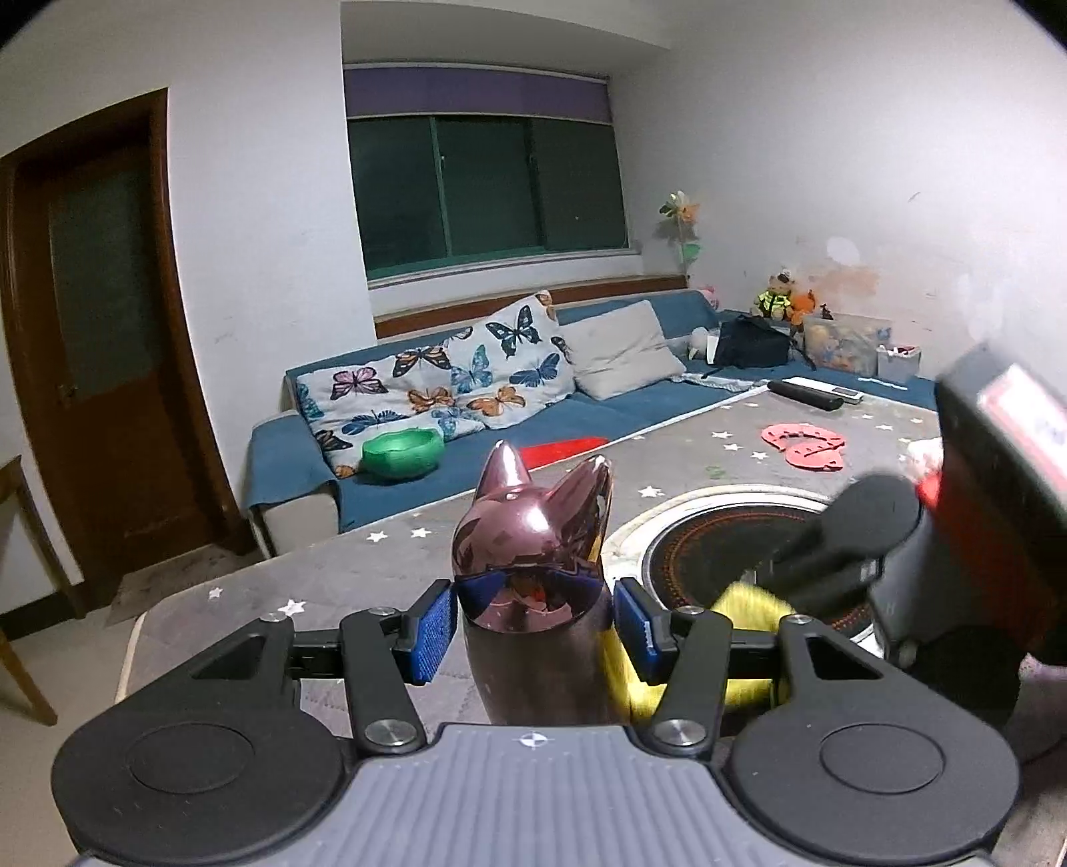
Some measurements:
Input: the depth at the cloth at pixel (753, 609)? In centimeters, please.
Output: 17.6 cm
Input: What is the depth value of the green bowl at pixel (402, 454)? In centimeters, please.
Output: 141.8 cm
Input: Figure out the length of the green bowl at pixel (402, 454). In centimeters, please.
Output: 27.0 cm
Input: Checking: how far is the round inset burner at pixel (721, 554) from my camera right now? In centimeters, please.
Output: 42.9 cm
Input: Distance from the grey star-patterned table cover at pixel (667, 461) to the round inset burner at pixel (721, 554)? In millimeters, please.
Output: 214 mm
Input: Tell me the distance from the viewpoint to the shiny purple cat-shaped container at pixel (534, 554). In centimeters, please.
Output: 13.1 cm
